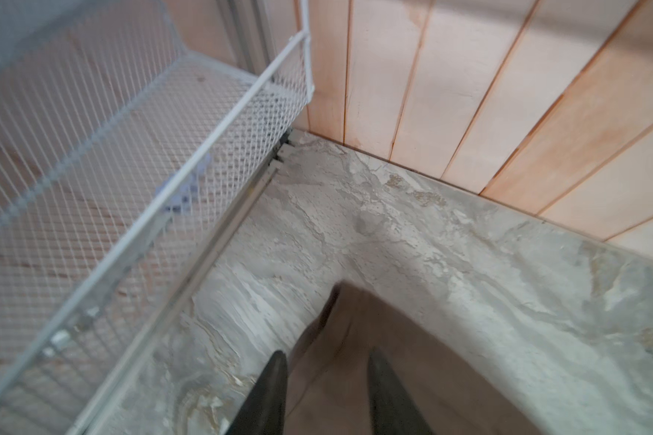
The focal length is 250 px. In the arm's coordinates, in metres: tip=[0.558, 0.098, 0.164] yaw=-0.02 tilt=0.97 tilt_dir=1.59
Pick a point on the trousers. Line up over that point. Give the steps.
Trousers: at (362, 325)
Where the gripper would land: (331, 366)
Offset right in the image: about 0.029 m
Offset up in the image: about 0.031 m
Image right, in the arm's axes = (cos(yaw), sin(yaw)) = (cos(-0.02), sin(-0.02)) = (1.000, -0.020)
Image up, in the arm's axes = (-sin(yaw), cos(yaw)) = (0.020, 1.000)
Move = offset right * image right + offset up * image up = 0.029 * (1.000, -0.020) + 0.031 * (0.020, 1.000) = (0.030, 0.030) m
New position = tip + move = (0.558, 0.098) + (0.030, 0.030) = (0.588, 0.128) m
Length of the move = sqrt(0.030^2 + 0.030^2) = 0.042 m
Lined up to begin with (within 0.02 m)? 0.042 >= 0.02, so no
